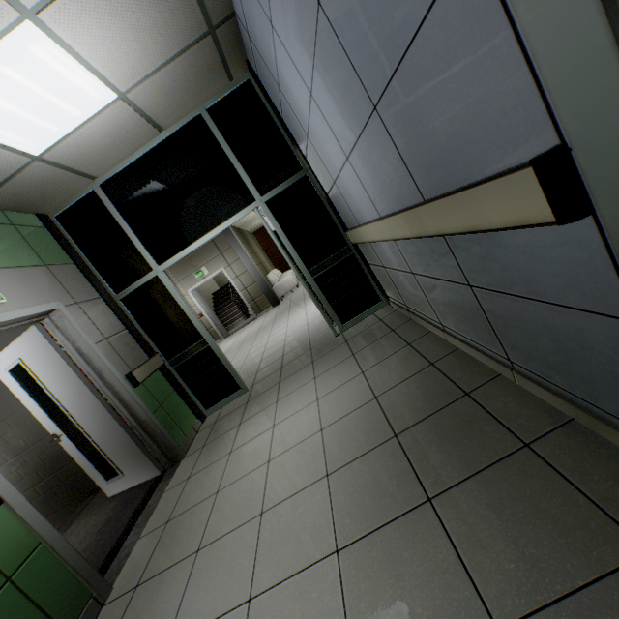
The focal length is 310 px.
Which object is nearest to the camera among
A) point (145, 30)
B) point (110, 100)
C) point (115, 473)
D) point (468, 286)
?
point (468, 286)

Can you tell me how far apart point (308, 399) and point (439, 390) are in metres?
1.37

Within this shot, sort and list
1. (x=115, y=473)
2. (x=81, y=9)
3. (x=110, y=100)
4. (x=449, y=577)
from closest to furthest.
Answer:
(x=449, y=577), (x=81, y=9), (x=110, y=100), (x=115, y=473)

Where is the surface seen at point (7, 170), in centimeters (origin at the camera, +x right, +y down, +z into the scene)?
(-276, -127, 282)

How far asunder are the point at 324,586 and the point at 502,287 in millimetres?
1509

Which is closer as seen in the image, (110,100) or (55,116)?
(55,116)

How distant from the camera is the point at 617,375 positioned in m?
1.00

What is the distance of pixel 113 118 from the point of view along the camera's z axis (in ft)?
9.90

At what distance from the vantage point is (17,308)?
279 centimetres

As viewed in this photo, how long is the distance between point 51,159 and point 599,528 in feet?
14.9

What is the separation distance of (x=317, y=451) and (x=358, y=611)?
106 centimetres

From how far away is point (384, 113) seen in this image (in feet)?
4.53

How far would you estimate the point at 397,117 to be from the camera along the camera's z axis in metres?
1.30

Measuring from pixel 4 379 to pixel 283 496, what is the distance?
3601mm

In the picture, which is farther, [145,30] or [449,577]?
[145,30]

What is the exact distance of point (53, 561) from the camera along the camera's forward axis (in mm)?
2000

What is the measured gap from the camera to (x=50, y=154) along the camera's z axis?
2.96m

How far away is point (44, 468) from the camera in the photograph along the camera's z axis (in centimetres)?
439

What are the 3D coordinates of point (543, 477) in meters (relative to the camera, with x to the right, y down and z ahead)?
(0.93, 0.67, 1.24)

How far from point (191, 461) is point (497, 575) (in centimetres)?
310

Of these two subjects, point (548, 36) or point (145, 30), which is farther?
point (145, 30)

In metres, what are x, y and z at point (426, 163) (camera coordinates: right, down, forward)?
(0.49, -0.61, 1.31)

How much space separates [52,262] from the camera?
3.49 meters
